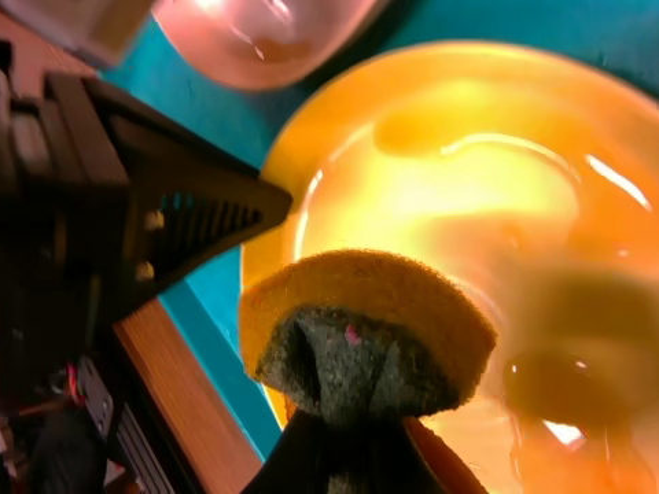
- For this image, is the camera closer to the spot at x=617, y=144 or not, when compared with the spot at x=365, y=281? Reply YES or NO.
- NO
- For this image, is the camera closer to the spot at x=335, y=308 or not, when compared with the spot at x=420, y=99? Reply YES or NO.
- YES
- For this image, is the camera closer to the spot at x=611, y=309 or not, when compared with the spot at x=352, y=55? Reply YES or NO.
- YES
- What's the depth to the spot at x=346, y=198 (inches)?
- The spot at x=346, y=198 sits about 6.9 in away.
